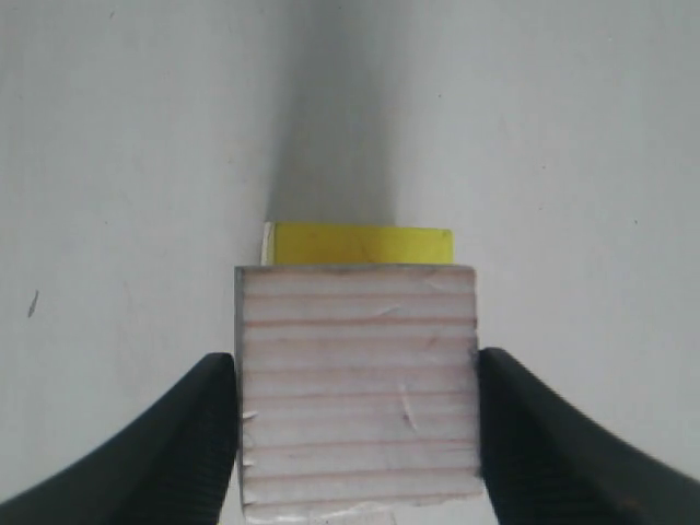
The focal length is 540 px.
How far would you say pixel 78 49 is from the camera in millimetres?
306

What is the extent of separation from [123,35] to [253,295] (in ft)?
0.868

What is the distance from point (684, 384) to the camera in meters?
0.344

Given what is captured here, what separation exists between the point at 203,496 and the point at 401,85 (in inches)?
11.12

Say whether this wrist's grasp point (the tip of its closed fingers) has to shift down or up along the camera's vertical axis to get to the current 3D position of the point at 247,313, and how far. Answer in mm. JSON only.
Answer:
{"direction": "up", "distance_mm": 19}

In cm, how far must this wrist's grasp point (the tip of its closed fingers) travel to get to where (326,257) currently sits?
6.0

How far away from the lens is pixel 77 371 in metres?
0.287

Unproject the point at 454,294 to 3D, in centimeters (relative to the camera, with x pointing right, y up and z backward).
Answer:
(2.3, -1.2, -11.4)

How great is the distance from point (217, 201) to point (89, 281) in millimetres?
80

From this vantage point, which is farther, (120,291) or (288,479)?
(120,291)

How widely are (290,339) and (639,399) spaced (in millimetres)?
310

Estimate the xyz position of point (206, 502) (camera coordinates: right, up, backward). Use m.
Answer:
(-0.026, -0.047, -0.098)

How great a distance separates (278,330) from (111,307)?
0.721ft

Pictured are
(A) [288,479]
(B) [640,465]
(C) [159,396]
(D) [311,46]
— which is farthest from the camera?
(D) [311,46]

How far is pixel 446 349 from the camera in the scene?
113 mm

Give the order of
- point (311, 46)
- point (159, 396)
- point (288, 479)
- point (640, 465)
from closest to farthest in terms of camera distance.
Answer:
point (640, 465)
point (288, 479)
point (159, 396)
point (311, 46)

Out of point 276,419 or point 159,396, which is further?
point 159,396

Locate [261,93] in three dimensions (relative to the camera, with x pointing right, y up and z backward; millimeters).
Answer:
(-51, 87, -319)

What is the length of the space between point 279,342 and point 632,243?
311 mm

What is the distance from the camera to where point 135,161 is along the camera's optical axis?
0.304 meters

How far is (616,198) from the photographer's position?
0.349 meters

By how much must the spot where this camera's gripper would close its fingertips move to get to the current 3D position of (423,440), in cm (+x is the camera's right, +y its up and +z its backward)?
(1.4, -0.7, 1.0)

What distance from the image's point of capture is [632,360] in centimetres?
33.9

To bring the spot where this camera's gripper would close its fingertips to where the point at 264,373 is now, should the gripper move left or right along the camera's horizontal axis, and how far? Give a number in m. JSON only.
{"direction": "left", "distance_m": 0.018}

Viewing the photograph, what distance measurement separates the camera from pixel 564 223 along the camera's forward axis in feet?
1.120

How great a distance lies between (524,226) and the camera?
337 millimetres
